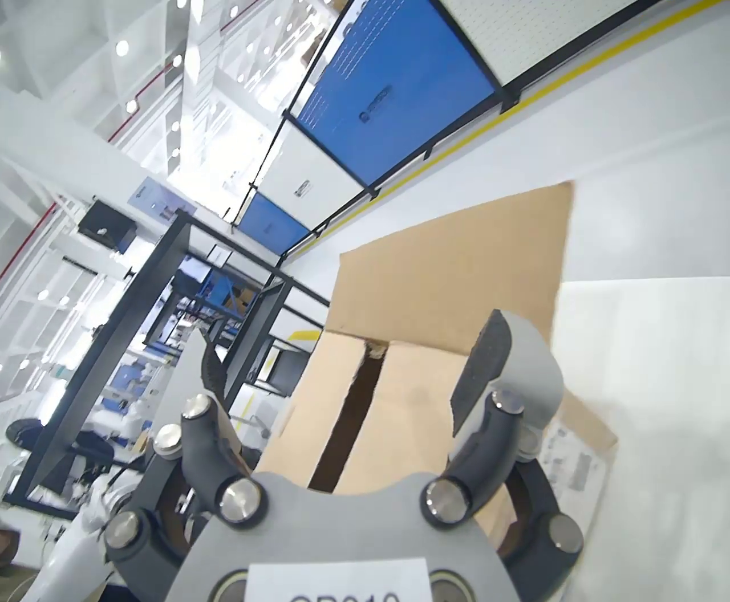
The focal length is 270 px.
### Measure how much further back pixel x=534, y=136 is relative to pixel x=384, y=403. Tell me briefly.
In this image, pixel x=534, y=136 is behind pixel x=384, y=403 by roughly 1158mm.

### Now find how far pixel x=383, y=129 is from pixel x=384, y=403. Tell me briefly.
Going straight from pixel x=384, y=403 to pixel x=383, y=129 covers 2619mm.

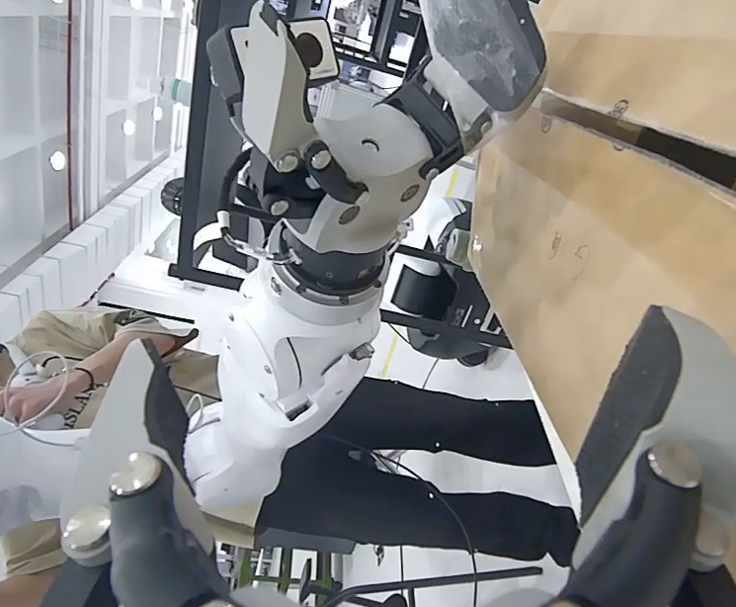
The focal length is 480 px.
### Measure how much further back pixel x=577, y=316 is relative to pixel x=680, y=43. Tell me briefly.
In this image, pixel x=577, y=316 is behind pixel x=680, y=43 by roughly 44mm.

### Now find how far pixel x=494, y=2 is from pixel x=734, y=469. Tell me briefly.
Going straight from pixel x=734, y=469 to pixel x=494, y=2 covers 202mm.

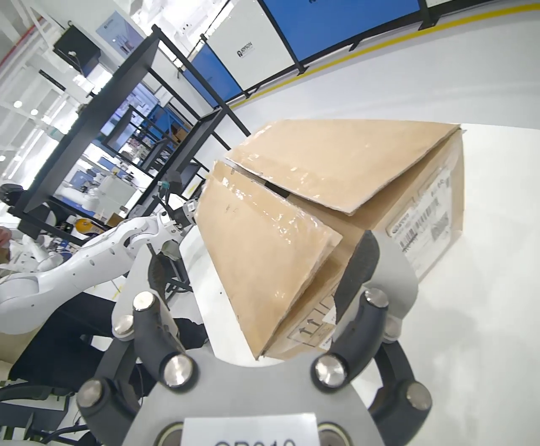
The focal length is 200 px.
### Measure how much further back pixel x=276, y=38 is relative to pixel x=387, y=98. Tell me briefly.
In this image, pixel x=276, y=38 is behind pixel x=387, y=98 by roughly 985mm.

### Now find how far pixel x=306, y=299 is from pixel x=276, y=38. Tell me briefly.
Going straight from pixel x=276, y=38 to pixel x=306, y=299 covers 3227mm.

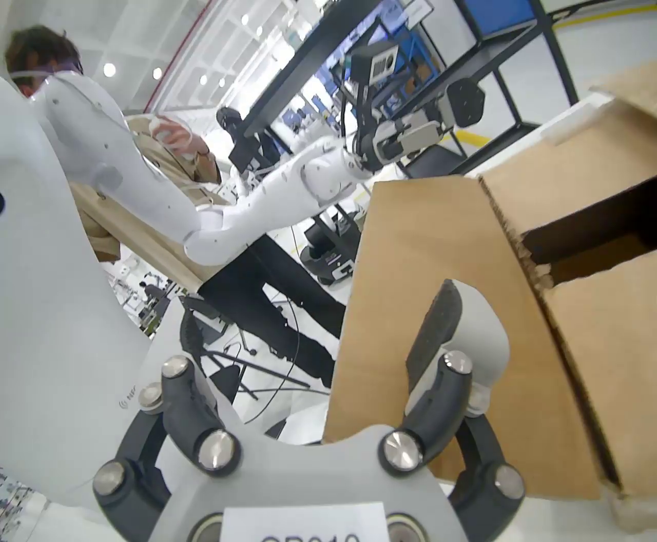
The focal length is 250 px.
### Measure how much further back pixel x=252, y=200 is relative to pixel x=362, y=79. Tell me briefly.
In this image, pixel x=252, y=200 is behind pixel x=362, y=79 by roughly 215mm.

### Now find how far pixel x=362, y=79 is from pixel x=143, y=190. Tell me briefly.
Going straight from pixel x=143, y=190 to pixel x=362, y=79 covers 409mm.

